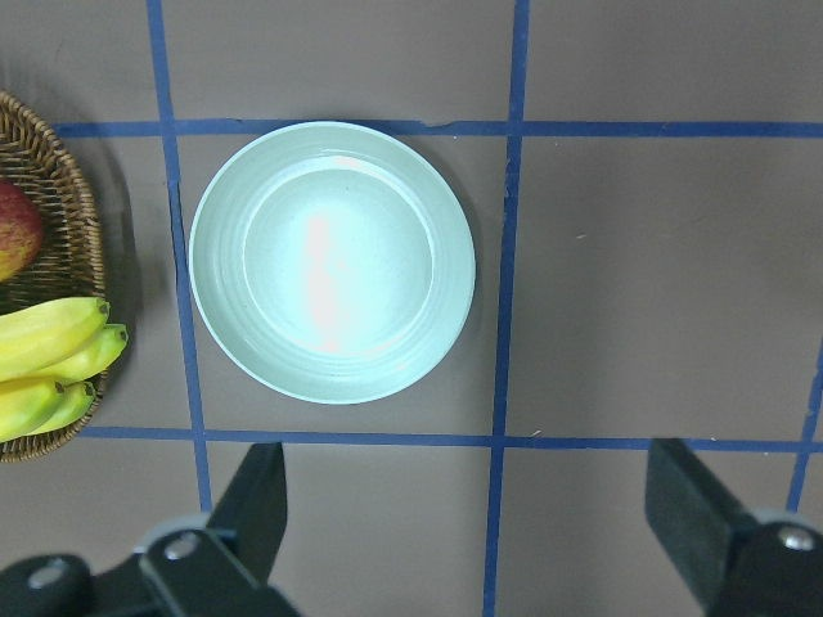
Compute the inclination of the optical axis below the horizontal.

~73°

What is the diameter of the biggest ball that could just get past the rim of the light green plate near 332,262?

~19 cm

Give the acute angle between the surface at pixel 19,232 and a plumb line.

~10°

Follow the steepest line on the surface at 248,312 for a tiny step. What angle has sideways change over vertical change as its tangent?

~68°

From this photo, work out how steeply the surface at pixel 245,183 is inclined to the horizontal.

~31°

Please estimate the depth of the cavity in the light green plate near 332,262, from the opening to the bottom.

~2 cm

